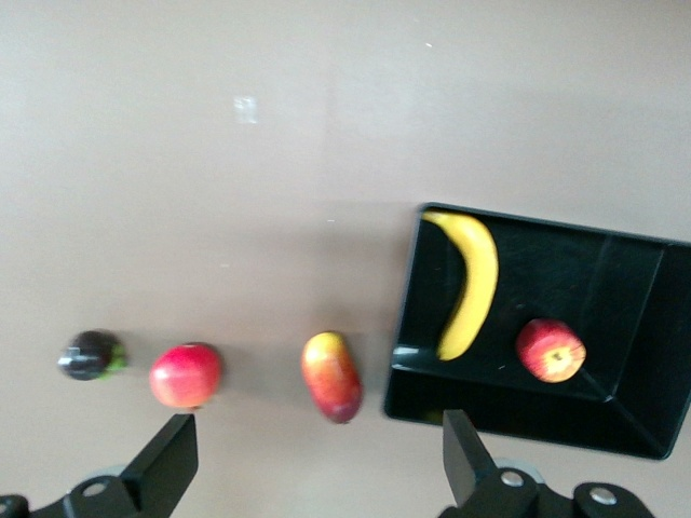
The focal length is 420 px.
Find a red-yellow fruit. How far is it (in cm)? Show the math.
Pixel: (329, 372)
Edge pixels: (314, 336), (349, 420)
Size in pixels = √((349 - 314)² + (420 - 336)²) = 91 px
Real size ≈ 11.5 cm
Distance from the camera = focal length · real size / size in pixels = 420 · 11.5 / 91 = 53.1 cm
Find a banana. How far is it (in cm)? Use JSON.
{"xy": [466, 232], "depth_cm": 46.8}
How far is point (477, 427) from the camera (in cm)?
47.0
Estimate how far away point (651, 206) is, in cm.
48.3
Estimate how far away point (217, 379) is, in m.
0.54
